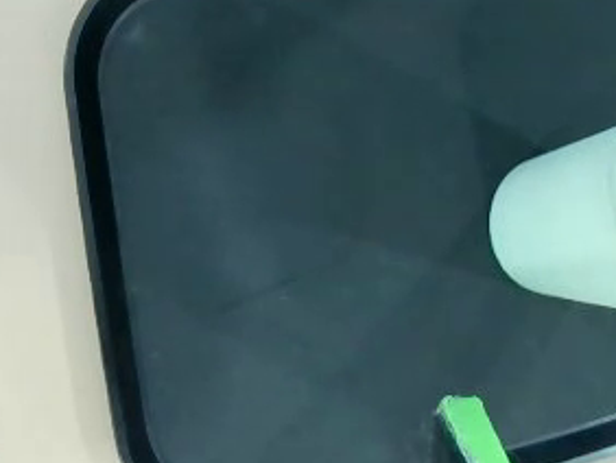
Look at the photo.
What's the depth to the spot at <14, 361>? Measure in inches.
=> Looks like 12.7 inches.
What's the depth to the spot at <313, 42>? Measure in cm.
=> The depth is 35.5 centimetres.
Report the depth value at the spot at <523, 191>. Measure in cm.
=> The depth is 34.3 centimetres.
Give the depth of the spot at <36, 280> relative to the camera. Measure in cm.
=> It's roughly 32.5 centimetres from the lens.
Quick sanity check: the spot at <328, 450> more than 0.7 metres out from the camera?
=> No.
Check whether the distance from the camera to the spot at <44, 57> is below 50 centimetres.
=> Yes.
